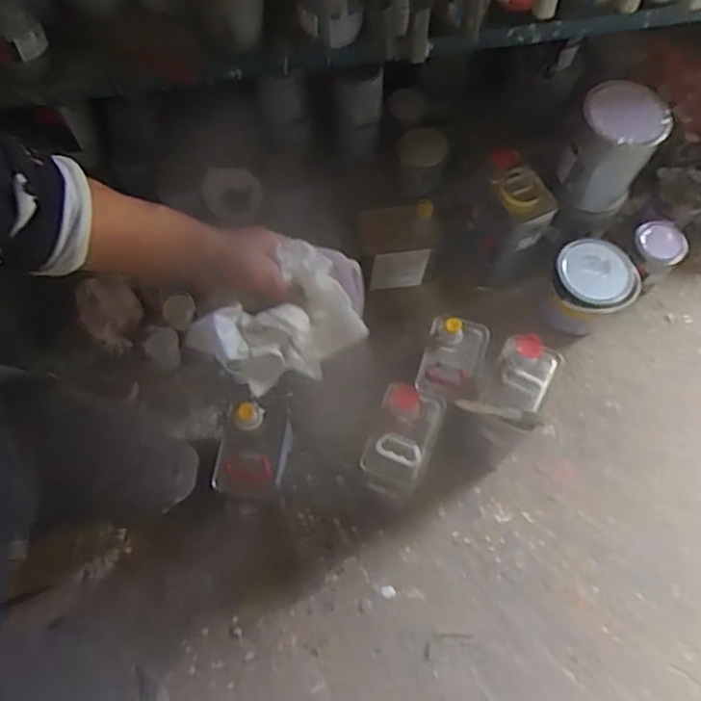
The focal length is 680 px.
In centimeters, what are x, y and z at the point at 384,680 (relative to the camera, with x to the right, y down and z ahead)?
(6.1, 59.2, 121.8)

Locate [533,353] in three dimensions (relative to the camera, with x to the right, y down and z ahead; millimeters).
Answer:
(312, 6, 1153)

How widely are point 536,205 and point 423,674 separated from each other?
0.90 metres

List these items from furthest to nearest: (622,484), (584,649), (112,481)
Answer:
(622,484) > (584,649) > (112,481)

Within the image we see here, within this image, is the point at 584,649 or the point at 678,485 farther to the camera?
the point at 678,485

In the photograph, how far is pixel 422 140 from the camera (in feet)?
4.73

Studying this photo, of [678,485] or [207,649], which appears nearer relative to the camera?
[207,649]

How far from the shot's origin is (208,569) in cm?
127.1

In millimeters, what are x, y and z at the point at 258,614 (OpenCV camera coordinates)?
(-168, 483, 1241)

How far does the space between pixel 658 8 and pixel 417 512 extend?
987 mm

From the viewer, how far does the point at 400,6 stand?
1.01 meters

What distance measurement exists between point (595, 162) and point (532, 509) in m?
0.68

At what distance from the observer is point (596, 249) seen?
140.8cm

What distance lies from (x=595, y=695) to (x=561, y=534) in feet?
0.92

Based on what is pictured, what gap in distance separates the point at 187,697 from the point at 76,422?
67.2 centimetres

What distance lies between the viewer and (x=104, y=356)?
1.47m

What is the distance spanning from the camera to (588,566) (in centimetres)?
129.2

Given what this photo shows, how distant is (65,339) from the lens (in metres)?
1.43

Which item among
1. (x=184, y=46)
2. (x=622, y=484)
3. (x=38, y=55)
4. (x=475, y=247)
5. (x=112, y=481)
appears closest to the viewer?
(x=112, y=481)

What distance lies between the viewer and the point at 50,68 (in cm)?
102.8

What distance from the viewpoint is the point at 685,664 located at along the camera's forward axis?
1.23 metres

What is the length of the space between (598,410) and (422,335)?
41.5 centimetres

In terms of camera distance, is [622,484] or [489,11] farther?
[622,484]
